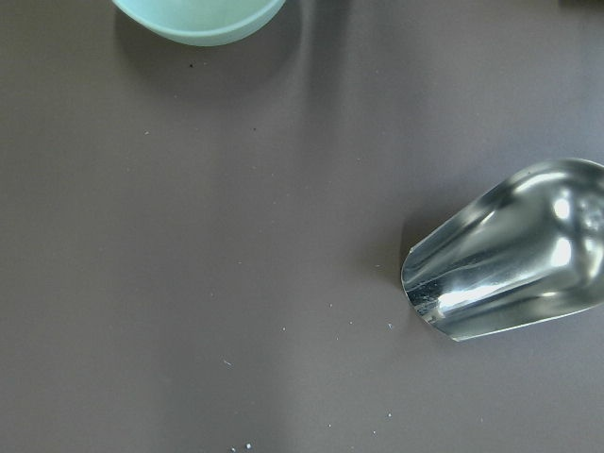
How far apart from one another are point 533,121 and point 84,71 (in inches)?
12.94

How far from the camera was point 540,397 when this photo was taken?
1.015 feet

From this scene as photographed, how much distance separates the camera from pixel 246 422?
0.312 metres

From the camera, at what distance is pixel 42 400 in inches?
12.35

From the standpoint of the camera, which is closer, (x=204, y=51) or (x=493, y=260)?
(x=493, y=260)

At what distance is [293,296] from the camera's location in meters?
0.313

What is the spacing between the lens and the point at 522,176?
294mm

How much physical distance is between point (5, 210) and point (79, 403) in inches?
5.91

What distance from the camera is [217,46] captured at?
0.319 metres

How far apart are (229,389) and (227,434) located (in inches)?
1.27

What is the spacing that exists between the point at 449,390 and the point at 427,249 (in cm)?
10.3

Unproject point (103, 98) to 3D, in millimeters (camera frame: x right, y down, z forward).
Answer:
(-146, -92, 319)

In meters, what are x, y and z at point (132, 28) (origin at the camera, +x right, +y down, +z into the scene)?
(-0.125, -0.144, 0.320)

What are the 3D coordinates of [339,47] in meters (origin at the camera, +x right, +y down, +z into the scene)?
(0.026, -0.129, 0.317)

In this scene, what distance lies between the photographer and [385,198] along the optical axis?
314 millimetres

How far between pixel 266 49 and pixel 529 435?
335 mm

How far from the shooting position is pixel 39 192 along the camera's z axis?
1.042ft

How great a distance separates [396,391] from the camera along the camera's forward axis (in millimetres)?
311

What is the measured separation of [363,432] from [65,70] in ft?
1.116

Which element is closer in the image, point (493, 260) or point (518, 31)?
point (493, 260)
